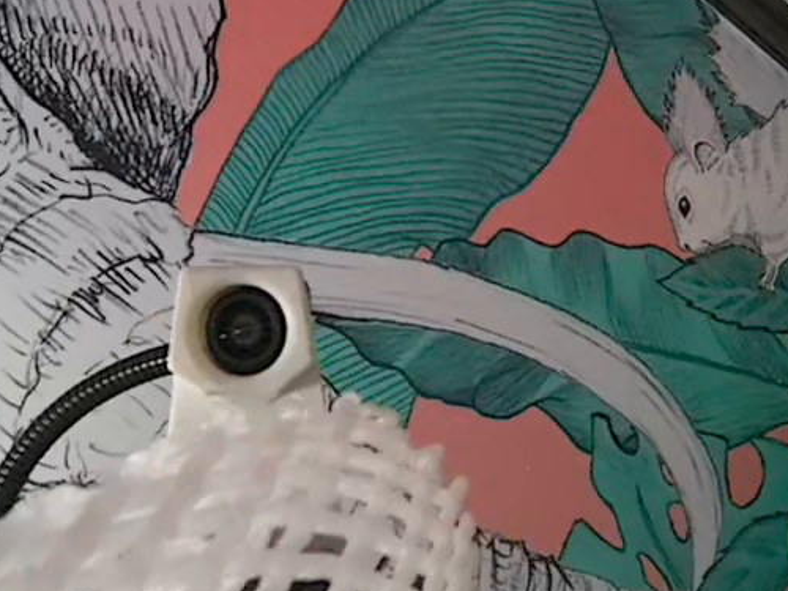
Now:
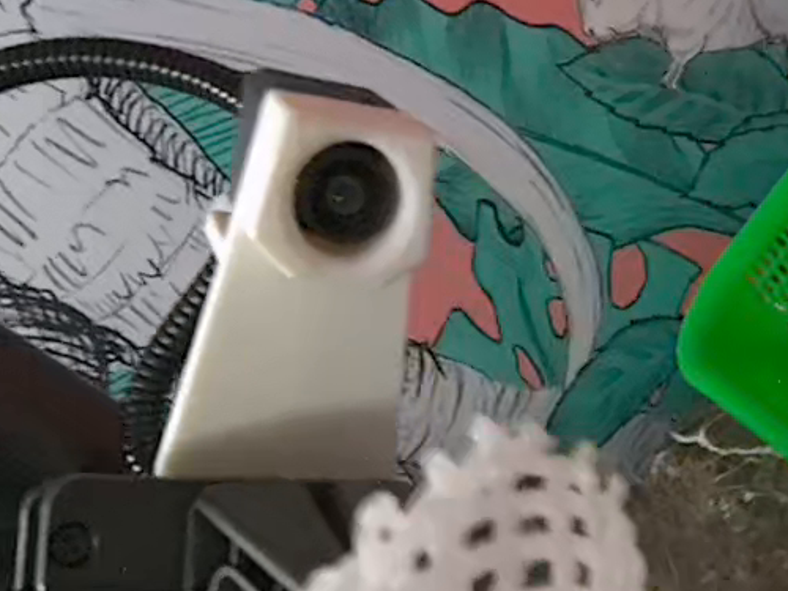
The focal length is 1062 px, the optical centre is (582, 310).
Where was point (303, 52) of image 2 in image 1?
[420, 295]
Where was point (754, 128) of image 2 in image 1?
out of view
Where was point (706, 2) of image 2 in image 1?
out of view
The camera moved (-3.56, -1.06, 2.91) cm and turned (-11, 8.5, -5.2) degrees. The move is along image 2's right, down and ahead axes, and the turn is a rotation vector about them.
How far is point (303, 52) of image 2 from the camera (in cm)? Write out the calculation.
Same point in image 1: (420, 295)
Lens distortion: small, but non-square pixels can throw off triangulation
Depth ~ 69.6 cm
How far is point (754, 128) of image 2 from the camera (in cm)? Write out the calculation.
Same point in image 1: out of view, so can't triangulate
Depth ~ 83.0 cm
